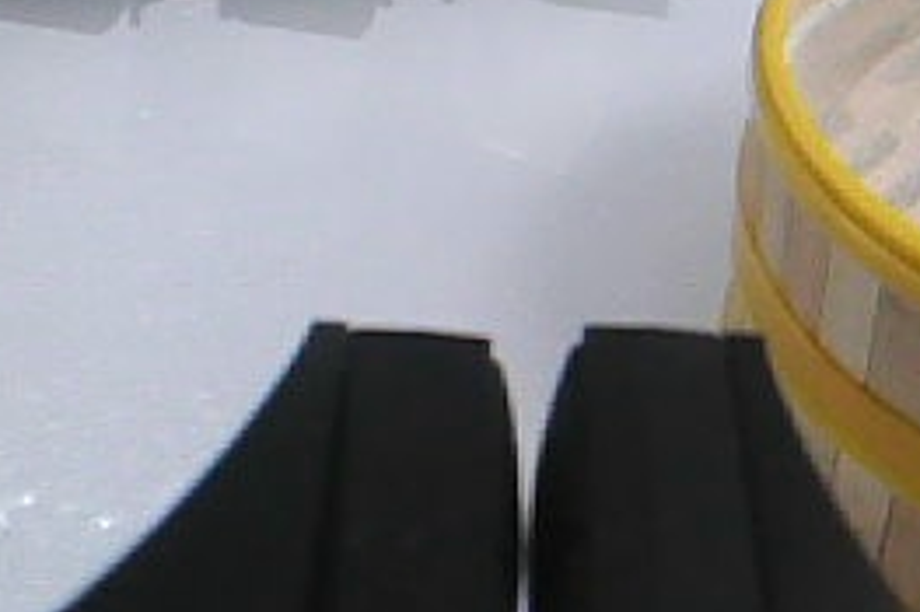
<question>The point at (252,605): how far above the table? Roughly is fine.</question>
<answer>31 cm</answer>
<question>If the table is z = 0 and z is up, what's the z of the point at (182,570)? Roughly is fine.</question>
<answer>31 cm</answer>
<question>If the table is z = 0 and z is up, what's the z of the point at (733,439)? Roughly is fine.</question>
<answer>30 cm</answer>
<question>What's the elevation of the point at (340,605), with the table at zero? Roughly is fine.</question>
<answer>30 cm</answer>
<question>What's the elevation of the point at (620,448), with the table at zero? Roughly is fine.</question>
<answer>30 cm</answer>
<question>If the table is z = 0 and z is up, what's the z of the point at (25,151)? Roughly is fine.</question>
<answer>0 cm</answer>
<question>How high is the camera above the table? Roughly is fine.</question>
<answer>38 cm</answer>
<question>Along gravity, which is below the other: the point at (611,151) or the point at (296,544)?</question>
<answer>The point at (611,151)</answer>
